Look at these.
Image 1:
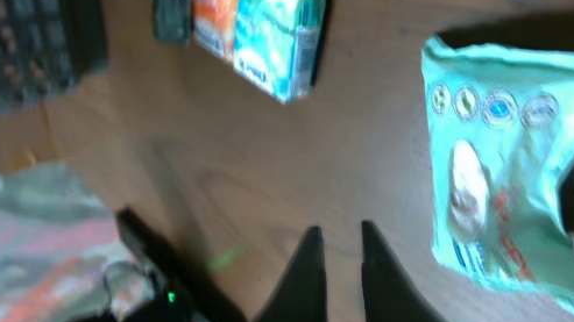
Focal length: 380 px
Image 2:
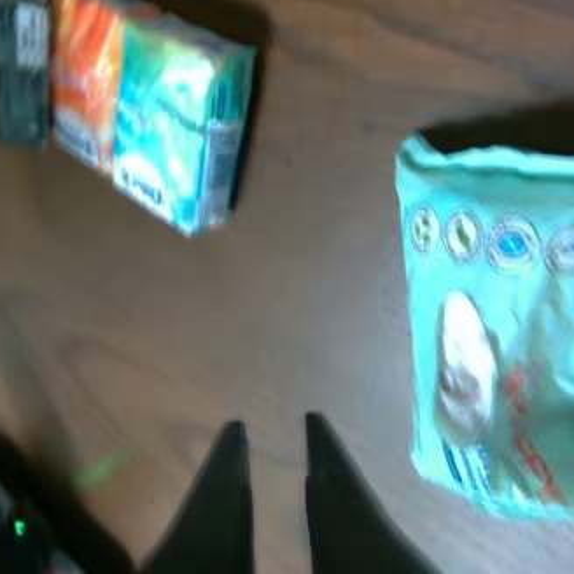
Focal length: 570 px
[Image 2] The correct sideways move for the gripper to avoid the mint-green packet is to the left.
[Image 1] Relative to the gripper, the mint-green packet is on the right.
